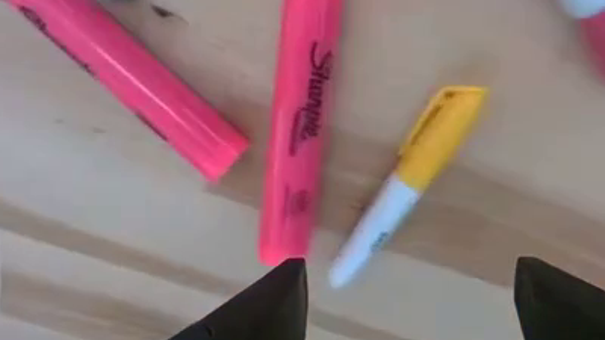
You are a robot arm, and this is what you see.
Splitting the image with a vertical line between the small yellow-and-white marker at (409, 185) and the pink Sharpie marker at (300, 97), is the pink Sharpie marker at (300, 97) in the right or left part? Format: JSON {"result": "left"}
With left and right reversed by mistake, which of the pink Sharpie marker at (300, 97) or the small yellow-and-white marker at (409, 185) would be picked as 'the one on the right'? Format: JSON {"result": "the pink Sharpie marker"}
